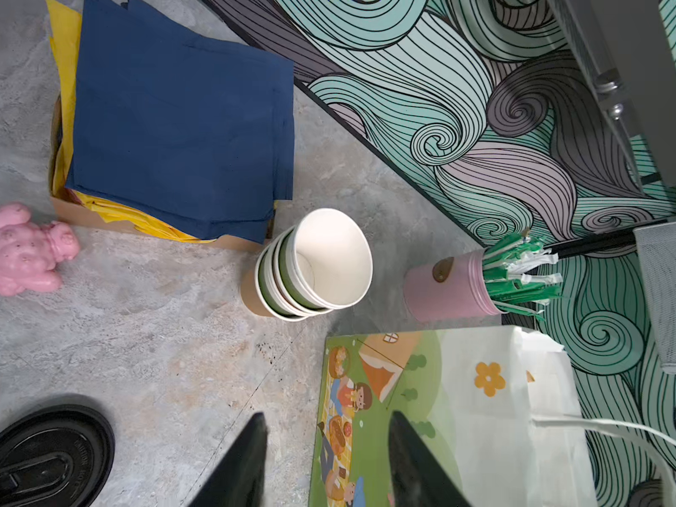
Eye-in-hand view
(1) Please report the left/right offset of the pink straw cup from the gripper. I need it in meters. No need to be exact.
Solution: right 0.21
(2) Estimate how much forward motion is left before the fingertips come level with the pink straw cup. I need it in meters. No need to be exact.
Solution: 0.36
